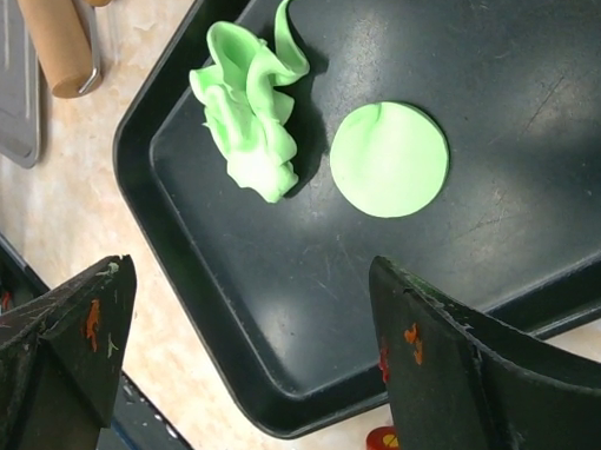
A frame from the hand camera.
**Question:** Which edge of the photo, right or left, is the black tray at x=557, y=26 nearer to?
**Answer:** right

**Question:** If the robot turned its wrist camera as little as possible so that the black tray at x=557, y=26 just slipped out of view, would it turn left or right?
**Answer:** left

